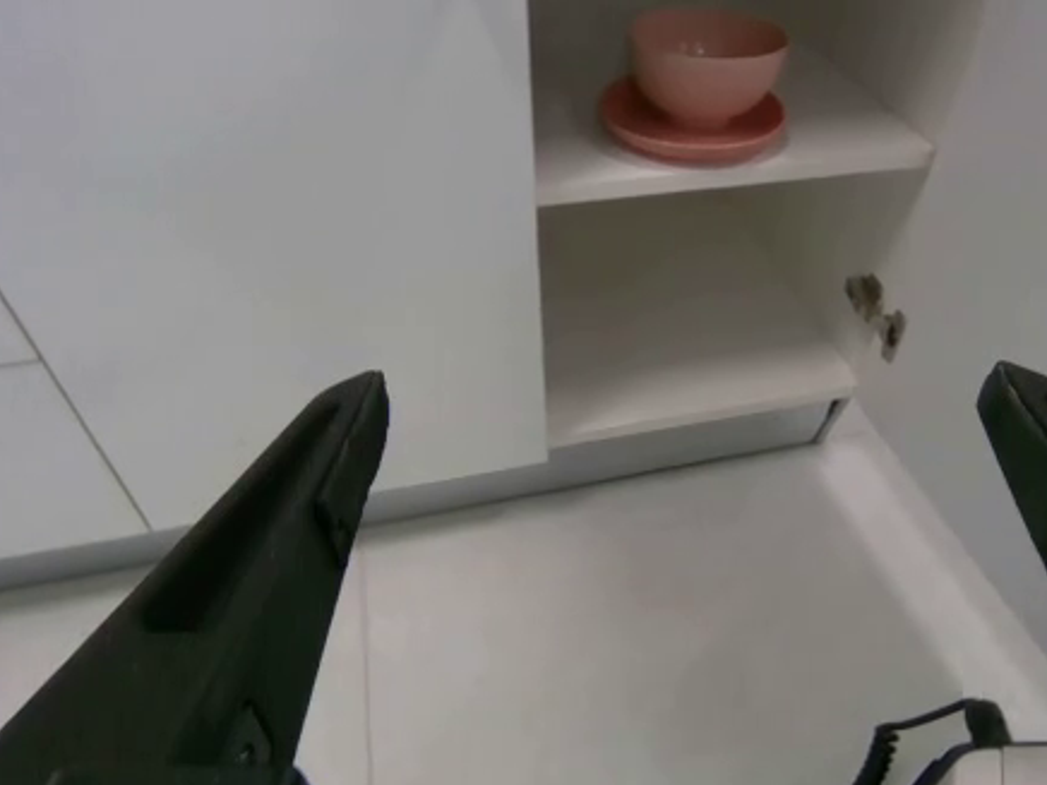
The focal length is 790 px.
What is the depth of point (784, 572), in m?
0.870
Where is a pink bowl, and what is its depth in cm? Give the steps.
Position in the image: (687, 82)
Opposite edges: (635, 68), (781, 68)
Size in pixels = 781 - 635 = 146 px
Actual size: about 12.6 cm
Depth = focal length * actual size / size in pixels = 790 * 12.6 / 146 = 68.2 cm
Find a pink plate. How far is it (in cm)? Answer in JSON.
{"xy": [639, 123], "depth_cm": 69.6}
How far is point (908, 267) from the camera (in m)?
0.788
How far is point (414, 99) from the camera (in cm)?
55.1
